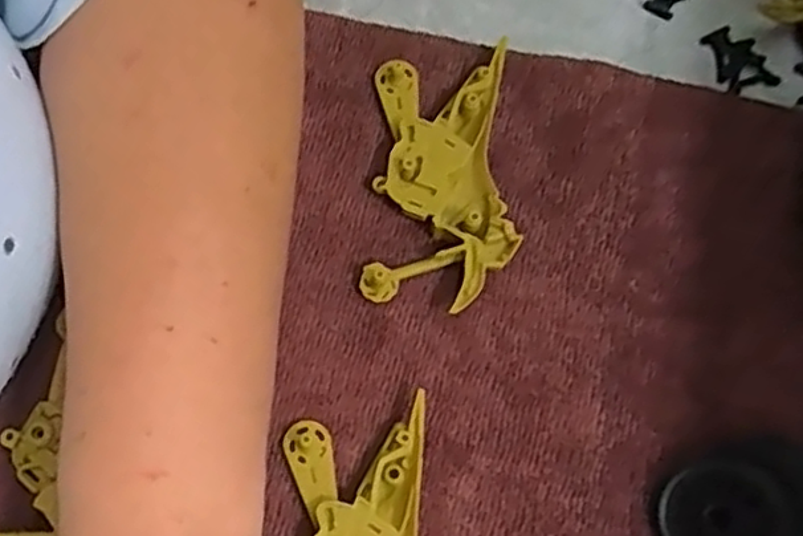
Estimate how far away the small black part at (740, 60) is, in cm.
32.3
